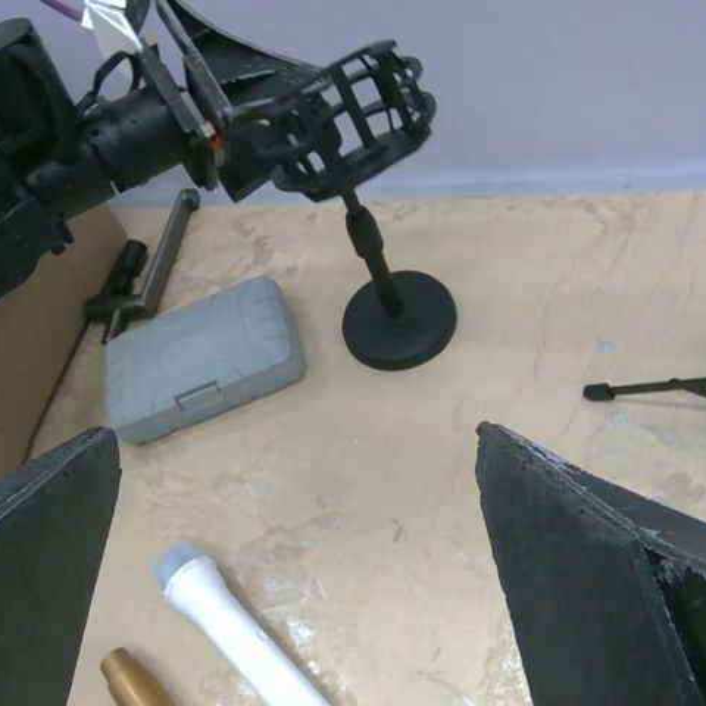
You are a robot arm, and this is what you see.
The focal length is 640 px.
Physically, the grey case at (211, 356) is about 19.8 centimeters in length.
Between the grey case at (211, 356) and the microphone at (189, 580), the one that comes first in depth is the microphone.
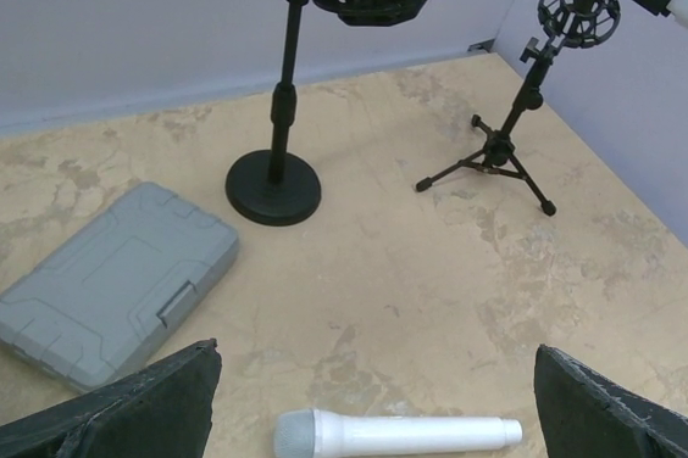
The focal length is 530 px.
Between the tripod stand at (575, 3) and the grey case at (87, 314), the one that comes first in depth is the grey case.
